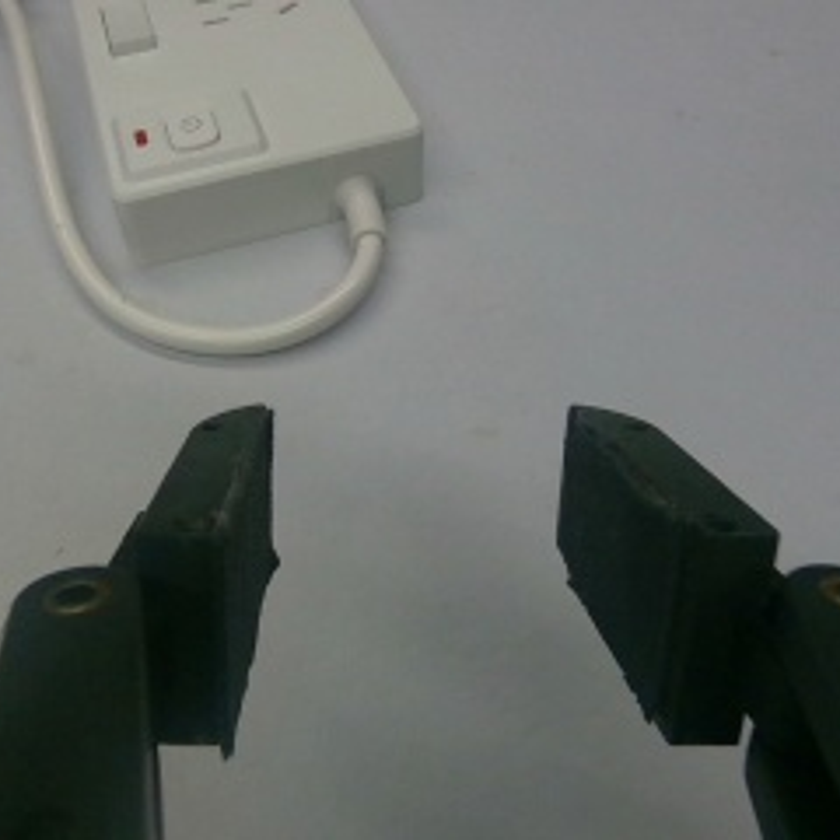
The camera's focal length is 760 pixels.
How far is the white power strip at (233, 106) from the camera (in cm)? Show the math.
Actual span ≈ 8.3 cm
Edge pixels: (103, 134), (391, 73)
Apparent span = √((391 - 103)² + (134 - 73)²) = 294 px
Distance from the camera = focal length × actual span / apparent span = 760 × 8.3 / 294 = 21.5 cm
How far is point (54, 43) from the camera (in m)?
0.275
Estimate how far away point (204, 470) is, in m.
0.085
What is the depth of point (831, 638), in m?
0.062
